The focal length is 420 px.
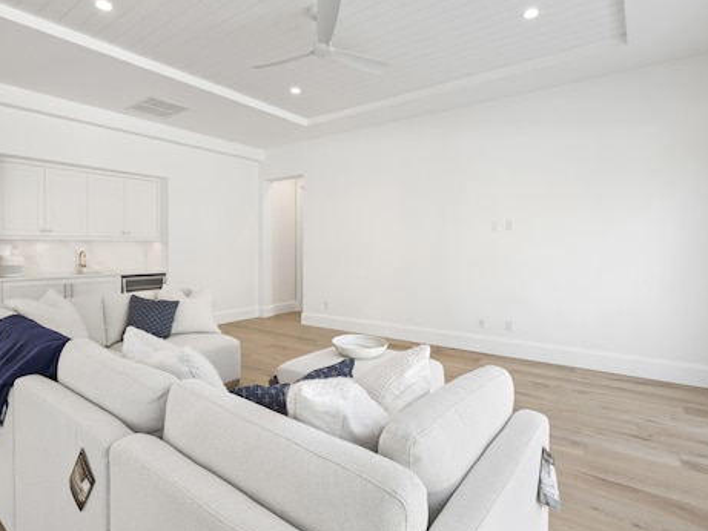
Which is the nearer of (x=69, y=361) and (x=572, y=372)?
(x=69, y=361)

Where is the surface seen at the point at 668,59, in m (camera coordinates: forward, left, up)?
(3.55, -2.73, 1.79)

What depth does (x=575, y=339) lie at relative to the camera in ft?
13.6

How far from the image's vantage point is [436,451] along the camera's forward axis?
0.95 meters

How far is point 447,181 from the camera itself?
4.92 meters

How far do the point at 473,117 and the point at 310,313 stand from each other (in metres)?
3.51

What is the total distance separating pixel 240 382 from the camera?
3.62 meters

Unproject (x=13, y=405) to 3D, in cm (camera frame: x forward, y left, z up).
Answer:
(167, 134, -55)

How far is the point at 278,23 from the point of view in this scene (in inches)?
123

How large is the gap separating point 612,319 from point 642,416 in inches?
46.1

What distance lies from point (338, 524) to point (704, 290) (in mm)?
4092

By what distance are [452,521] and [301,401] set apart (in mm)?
459

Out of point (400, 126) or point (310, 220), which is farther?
point (310, 220)

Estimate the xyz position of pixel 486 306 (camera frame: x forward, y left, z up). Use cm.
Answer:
(468, -147, -44)

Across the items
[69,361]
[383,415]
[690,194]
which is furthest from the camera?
[690,194]

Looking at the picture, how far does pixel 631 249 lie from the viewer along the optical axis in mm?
3841

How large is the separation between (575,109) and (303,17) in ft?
9.03

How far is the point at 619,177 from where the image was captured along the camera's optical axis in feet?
12.7

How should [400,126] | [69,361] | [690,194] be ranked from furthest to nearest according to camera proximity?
[400,126], [690,194], [69,361]

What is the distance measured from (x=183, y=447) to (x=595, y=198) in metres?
4.13

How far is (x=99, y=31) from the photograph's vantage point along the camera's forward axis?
323cm

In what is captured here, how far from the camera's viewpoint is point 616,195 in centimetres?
389

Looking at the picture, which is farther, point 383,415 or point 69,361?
point 69,361
